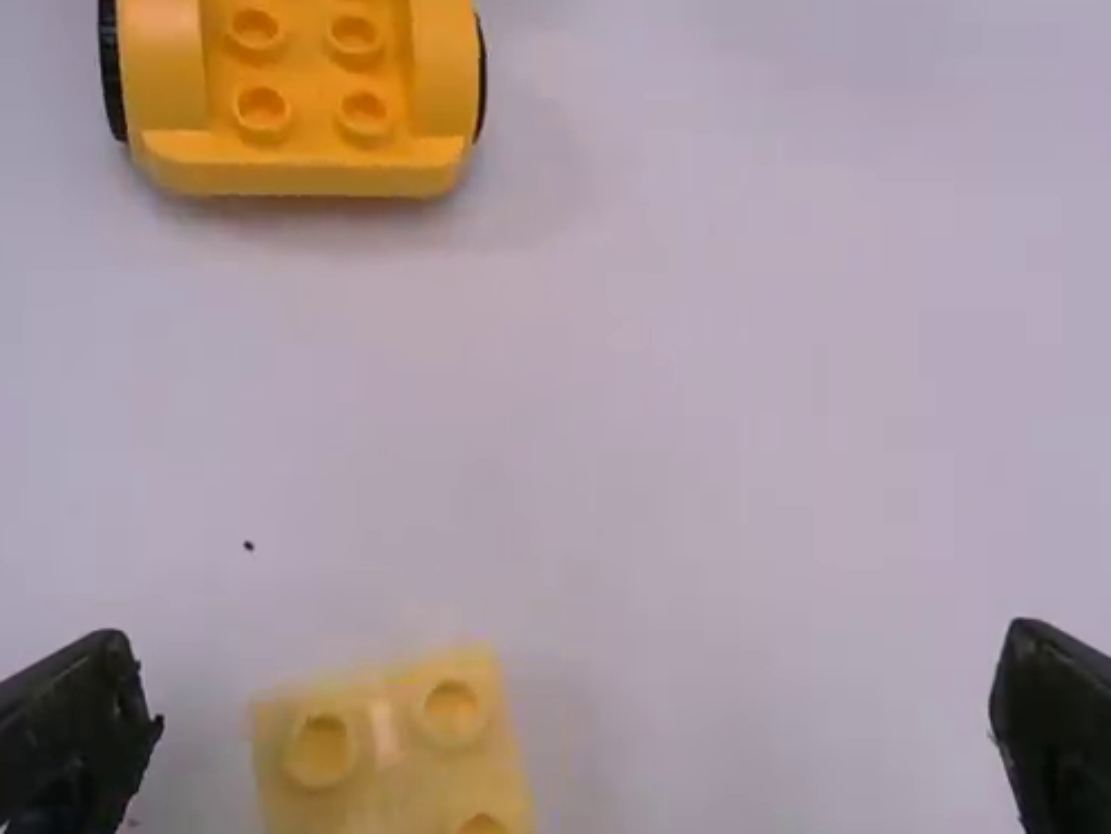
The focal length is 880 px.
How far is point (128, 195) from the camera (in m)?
0.150
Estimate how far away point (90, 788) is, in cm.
8.5
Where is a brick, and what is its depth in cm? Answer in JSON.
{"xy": [401, 772], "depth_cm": 11.0}
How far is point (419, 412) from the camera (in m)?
0.151
